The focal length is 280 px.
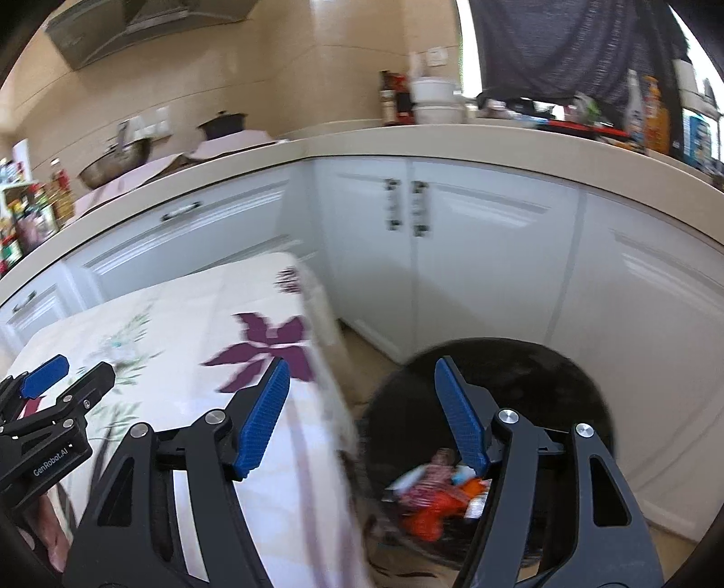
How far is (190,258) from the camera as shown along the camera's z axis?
2.202 feet

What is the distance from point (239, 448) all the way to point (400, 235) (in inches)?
24.17

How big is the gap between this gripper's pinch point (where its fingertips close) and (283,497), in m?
0.101

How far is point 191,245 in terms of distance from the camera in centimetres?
66.1

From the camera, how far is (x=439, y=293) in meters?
0.619

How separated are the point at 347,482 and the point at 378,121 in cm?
110.6

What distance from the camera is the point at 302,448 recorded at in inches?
6.35

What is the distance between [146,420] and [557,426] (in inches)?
17.74

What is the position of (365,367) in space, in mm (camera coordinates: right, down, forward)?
(7, 267, 969)

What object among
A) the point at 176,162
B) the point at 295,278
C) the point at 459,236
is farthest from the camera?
the point at 176,162

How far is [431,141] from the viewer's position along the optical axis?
0.434 meters

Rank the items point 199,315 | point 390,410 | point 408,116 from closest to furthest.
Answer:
point 390,410 < point 199,315 < point 408,116

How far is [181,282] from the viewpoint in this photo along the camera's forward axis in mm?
399

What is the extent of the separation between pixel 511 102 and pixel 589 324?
75.9 centimetres

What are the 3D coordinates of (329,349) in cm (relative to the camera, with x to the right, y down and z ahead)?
(-6.8, 11.5, 55.1)

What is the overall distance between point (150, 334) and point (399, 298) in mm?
599

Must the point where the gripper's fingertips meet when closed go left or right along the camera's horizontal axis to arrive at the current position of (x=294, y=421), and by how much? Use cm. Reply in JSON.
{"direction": "left", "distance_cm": 5.0}

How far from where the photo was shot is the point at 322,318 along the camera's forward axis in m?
0.542

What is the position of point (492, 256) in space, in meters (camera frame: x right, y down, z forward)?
(0.235, -0.064, 0.468)

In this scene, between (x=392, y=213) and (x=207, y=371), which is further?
(x=392, y=213)

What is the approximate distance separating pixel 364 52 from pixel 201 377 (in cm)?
114.8

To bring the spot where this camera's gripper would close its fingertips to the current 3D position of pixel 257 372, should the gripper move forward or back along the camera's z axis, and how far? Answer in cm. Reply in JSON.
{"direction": "forward", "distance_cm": 9.3}

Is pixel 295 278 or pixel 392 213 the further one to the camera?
pixel 392 213

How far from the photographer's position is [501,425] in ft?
0.226

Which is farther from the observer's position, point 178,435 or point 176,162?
point 176,162

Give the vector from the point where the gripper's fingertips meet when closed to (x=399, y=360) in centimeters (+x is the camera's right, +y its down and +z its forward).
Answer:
(11.7, 18.6, 75.7)

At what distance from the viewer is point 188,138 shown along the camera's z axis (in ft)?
3.007
